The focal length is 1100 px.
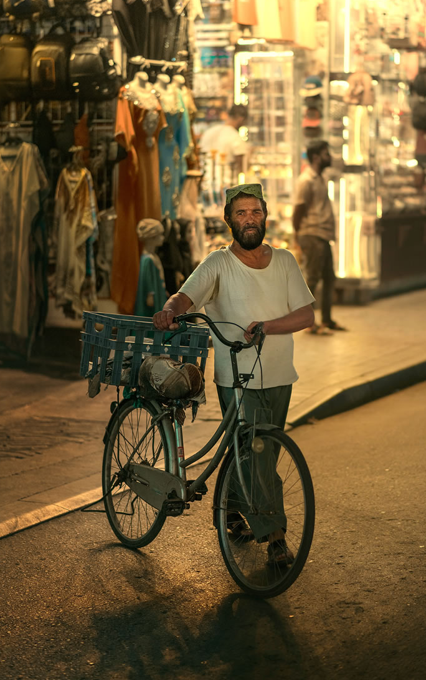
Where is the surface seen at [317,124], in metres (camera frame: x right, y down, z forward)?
(1.33, -2.74, 14.04)

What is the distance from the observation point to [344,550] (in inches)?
211

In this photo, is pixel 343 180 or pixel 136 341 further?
pixel 343 180

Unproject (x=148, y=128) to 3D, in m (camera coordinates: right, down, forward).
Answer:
(-0.59, -1.94, 10.13)

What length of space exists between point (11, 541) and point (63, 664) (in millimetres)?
1589

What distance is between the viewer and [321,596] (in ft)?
15.6

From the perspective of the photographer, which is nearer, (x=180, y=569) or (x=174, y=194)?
(x=180, y=569)

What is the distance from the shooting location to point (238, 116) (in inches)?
527

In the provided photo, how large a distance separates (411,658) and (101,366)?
194 cm

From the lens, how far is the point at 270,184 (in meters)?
14.5

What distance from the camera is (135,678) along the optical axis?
13.0ft

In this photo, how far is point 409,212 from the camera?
17.0 m

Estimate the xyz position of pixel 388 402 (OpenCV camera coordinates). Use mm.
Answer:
(1503, 537, 9413)

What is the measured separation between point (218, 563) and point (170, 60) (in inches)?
267

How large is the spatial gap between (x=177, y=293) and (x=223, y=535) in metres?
1.11

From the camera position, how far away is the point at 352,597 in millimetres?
4726

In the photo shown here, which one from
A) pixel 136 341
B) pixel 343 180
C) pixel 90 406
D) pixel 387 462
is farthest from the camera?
pixel 343 180

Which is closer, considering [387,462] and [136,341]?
[136,341]

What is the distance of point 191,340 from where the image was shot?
5027mm

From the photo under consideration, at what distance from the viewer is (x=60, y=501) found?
6.22 meters

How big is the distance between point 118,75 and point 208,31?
3975 mm

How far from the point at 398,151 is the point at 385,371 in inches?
283

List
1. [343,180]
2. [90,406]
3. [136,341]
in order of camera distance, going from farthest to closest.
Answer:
[343,180]
[90,406]
[136,341]
